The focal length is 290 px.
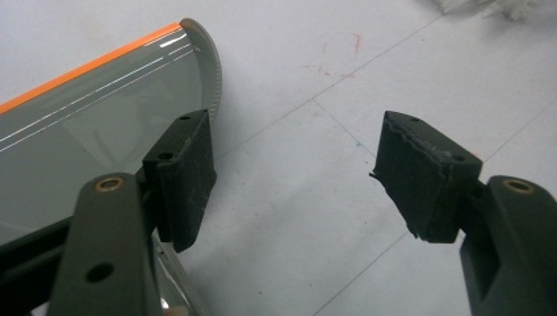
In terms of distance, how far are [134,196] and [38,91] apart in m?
0.188

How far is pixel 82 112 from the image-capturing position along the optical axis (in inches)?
7.32

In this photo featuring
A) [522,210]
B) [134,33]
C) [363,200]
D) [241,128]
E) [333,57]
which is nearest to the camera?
[522,210]

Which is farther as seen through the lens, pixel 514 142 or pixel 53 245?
pixel 514 142

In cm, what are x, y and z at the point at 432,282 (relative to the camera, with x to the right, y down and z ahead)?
(6.9, 5.5, 12.6)

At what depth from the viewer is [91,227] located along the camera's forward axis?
0.199 ft

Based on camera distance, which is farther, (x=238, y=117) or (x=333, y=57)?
(x=333, y=57)

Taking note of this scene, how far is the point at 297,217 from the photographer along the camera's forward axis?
0.144 metres

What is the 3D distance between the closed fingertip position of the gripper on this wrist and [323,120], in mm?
71

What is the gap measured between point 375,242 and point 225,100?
0.122m

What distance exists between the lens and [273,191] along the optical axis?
152 millimetres

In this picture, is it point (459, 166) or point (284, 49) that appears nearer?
point (459, 166)

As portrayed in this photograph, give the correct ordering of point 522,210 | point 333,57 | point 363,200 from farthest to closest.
point 333,57, point 363,200, point 522,210

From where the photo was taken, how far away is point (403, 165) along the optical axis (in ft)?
0.312

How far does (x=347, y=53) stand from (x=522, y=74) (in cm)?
10.9

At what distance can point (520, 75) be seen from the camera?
0.585 ft

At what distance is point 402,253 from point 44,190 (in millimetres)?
194

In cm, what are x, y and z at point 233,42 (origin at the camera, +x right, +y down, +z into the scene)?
(-3.4, -8.6, 21.2)

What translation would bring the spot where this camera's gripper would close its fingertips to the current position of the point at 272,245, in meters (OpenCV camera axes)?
(-0.008, 0.047, 0.031)

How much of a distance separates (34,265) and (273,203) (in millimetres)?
100

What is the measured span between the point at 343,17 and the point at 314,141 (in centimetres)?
11.5

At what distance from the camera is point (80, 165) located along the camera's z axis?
0.546 feet

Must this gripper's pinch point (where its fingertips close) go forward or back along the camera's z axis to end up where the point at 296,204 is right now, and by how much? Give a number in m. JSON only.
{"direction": "forward", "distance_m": 0.040}

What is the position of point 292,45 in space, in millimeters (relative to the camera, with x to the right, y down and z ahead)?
(10, -82, 207)

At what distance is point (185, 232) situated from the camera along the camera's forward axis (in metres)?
0.084

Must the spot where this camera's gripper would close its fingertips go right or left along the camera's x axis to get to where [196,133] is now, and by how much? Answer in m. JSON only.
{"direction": "left", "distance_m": 0.031}

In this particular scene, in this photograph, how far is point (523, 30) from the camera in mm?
195
